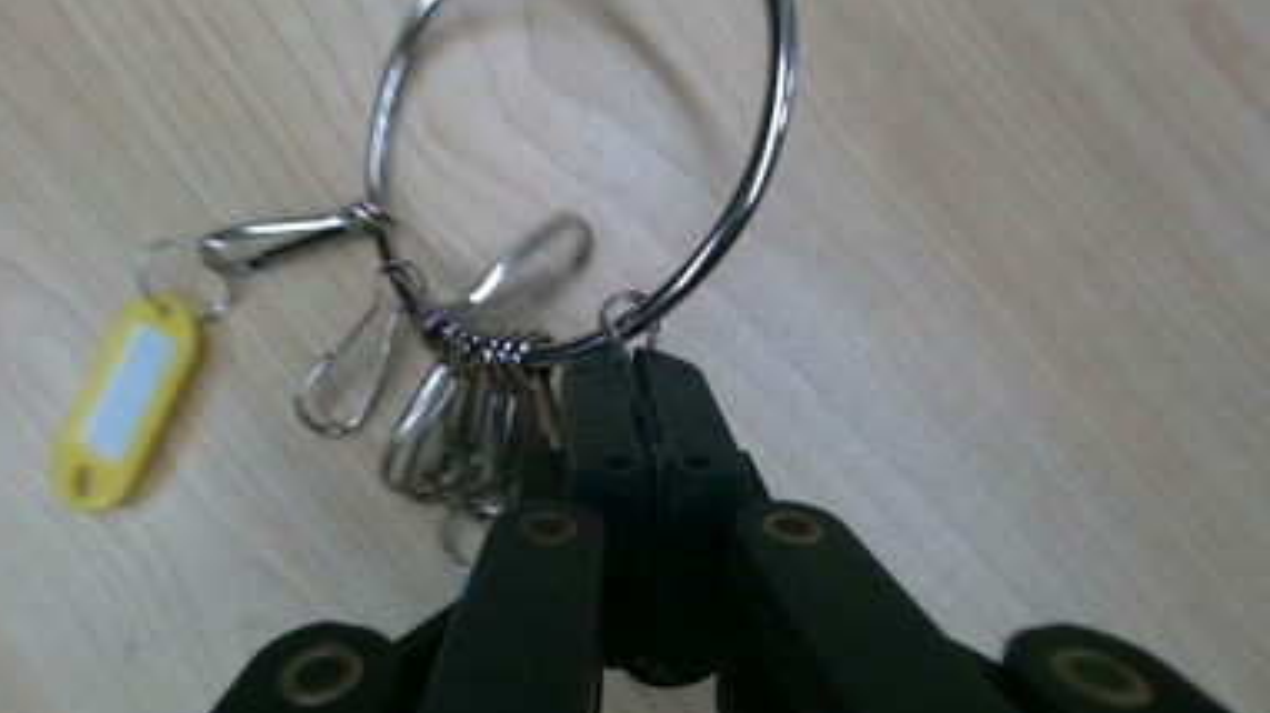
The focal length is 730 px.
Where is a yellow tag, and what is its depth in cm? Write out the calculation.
Location: (145, 364)
Edges: (73, 508), (177, 300)
Apparent size = sqrt((177 - 73)^2 + (508 - 300)^2) = 233 px
Real size ≈ 4.8 cm
Distance = focal length * real size / apparent size = 730 * 4.8 / 233 = 15.0 cm
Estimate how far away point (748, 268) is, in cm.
14.3
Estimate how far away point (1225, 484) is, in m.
0.135
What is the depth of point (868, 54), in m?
0.144
